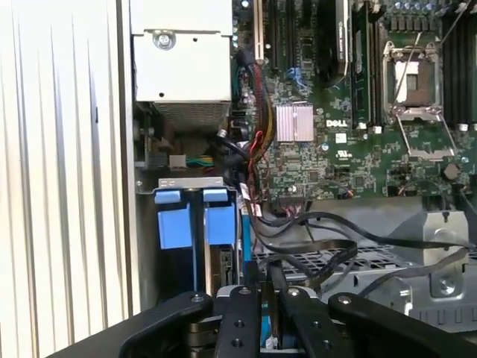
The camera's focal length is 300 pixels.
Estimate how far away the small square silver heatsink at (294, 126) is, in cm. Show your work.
Physical span ≈ 4.2 cm
Endpoints: (294, 105), (294, 141)
Apparent span = 141 - 105 = 36 px
Depth = focal length * physical span / apparent span = 300 * 4.2 / 36 = 35.0 cm
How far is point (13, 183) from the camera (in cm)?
33.4
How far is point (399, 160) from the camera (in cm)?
37.2
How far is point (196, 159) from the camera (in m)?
0.274
